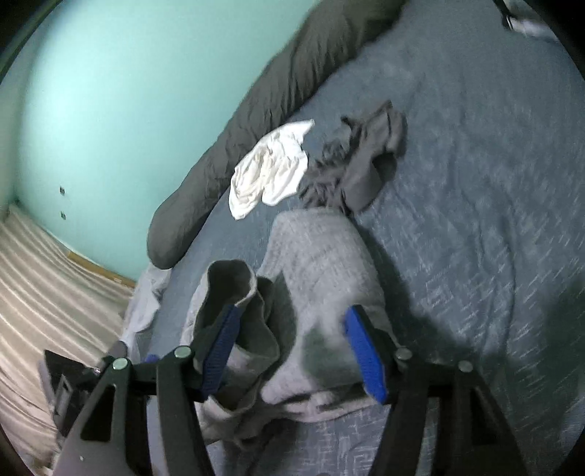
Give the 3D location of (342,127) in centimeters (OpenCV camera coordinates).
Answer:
(8.0, -19.0, 30.4)

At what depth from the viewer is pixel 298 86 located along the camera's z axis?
62.5cm

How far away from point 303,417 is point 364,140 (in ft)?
1.056

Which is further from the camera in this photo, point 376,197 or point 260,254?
point 260,254

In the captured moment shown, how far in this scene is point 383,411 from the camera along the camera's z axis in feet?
0.397

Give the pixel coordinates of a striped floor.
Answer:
(36, 285)

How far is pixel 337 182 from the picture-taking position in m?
0.255

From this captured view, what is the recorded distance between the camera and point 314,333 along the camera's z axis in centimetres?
14.9

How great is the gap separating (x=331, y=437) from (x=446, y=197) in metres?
0.227

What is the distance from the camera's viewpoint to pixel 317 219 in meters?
0.218

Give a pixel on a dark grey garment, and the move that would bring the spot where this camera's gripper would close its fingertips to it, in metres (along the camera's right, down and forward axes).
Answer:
(362, 161), offset (0.078, -0.135, 0.097)

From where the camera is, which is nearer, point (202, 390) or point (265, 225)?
point (202, 390)

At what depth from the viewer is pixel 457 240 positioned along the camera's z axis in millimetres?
138

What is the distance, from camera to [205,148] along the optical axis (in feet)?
3.394

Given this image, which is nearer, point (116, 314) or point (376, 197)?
point (376, 197)

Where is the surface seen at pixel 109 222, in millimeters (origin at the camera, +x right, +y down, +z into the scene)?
(-1369, -212, 1285)

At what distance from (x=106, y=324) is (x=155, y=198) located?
3.981 ft

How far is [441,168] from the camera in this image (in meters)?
0.173

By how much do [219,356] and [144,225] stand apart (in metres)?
1.607
